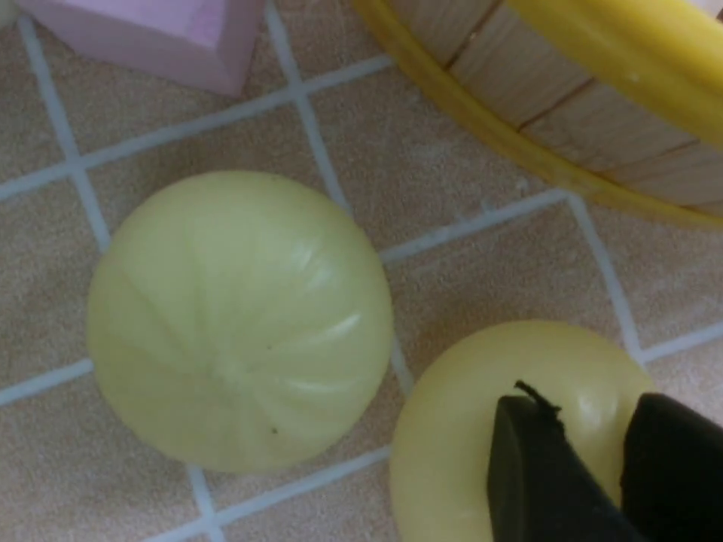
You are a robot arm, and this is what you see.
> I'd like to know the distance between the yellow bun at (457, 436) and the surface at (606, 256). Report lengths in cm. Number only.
5.6
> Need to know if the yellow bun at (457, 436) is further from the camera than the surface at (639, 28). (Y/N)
Y
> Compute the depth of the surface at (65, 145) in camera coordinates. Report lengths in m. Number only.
0.138
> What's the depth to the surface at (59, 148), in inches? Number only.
5.4
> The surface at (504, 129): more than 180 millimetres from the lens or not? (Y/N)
N
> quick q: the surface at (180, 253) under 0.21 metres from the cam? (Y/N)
Y
